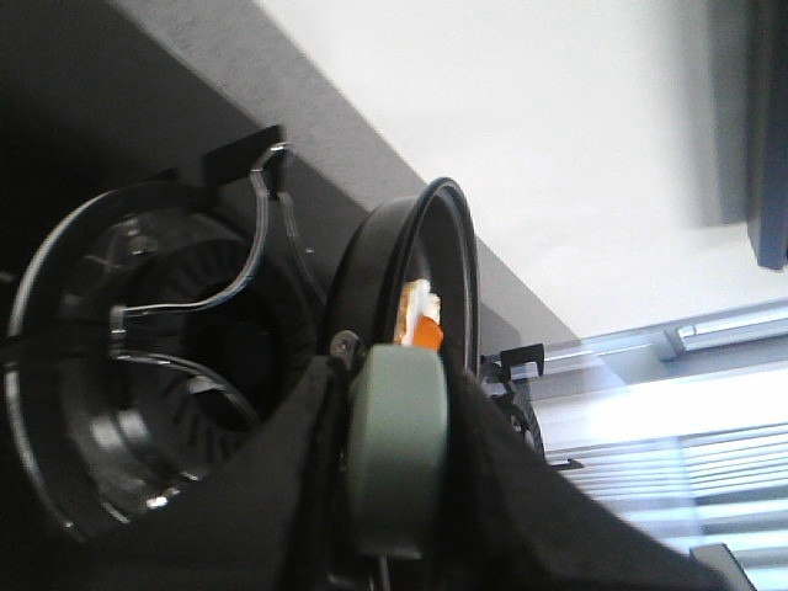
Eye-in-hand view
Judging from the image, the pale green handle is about 3.5 cm long.
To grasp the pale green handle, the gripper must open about 1.6 cm.
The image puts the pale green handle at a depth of 9.6 cm.
